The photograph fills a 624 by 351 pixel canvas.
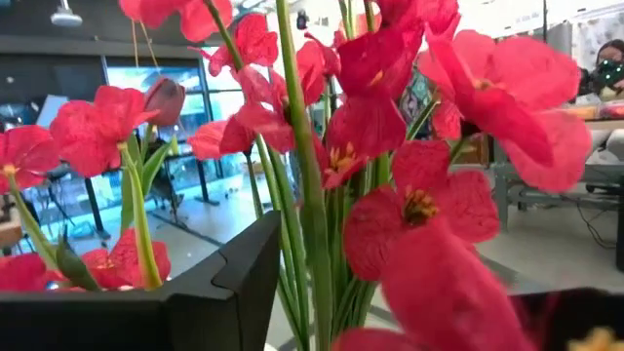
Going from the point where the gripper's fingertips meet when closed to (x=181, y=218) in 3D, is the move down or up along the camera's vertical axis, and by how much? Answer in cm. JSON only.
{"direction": "down", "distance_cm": 54.8}

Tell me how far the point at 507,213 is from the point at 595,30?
8.237ft

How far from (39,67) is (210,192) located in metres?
2.465

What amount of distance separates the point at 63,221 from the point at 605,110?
16.234 feet

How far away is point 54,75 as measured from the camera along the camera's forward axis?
369.1 cm

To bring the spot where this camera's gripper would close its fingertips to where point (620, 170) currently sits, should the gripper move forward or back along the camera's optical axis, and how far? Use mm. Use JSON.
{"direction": "forward", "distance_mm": 1842}

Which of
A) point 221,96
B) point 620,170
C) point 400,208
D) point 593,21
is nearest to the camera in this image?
point 400,208

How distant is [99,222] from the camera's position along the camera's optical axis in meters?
3.663

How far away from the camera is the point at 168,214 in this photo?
12.870 ft

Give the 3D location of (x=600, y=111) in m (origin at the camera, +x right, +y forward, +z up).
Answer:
(1.837, 1.976, 0.382)

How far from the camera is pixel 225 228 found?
10.843ft

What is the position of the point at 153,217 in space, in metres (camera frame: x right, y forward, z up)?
(-1.977, 3.987, -0.579)

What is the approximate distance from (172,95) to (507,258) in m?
2.396

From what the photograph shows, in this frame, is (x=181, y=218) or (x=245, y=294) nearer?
(x=245, y=294)

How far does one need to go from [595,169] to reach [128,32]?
17.100ft

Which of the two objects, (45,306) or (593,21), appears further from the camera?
(593,21)

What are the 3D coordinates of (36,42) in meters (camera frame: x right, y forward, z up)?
(-3.124, 3.579, 1.483)

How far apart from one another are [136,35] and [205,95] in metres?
1.191

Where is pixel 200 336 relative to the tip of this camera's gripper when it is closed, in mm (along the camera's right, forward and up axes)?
(-25, -68, -3)

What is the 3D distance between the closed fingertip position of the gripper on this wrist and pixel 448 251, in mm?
41

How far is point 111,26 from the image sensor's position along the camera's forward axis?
161.27 inches

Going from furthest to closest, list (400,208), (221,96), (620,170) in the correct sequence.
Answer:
(221,96) > (620,170) > (400,208)

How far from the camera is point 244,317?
2.41 inches

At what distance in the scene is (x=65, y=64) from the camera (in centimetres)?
376.6

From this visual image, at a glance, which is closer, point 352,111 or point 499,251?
point 352,111

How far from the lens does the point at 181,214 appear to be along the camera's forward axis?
3.955 m

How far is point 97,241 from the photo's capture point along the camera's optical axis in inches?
128.51
